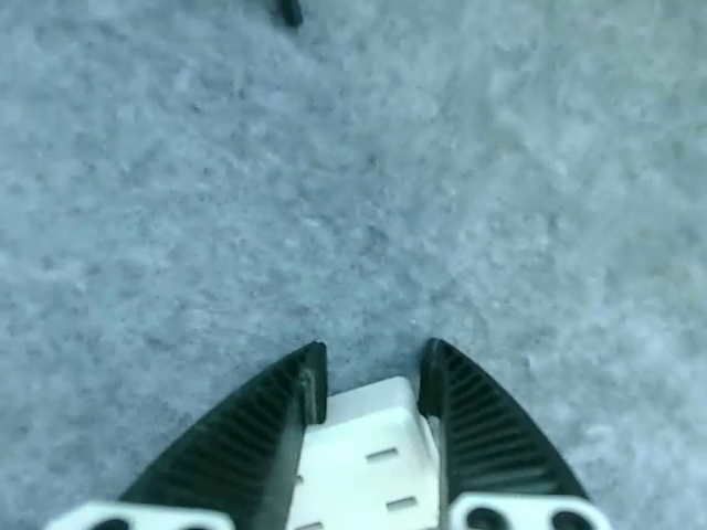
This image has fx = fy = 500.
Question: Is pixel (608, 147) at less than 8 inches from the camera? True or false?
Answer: true

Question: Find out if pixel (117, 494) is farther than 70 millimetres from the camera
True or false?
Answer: true

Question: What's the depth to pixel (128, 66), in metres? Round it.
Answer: Roughly 0.11 metres.

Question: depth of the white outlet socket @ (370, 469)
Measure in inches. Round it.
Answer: Maybe 4 inches.

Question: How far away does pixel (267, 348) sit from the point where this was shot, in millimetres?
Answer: About 125 millimetres.

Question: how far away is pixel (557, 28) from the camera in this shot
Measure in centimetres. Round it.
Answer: Estimated at 11 centimetres.

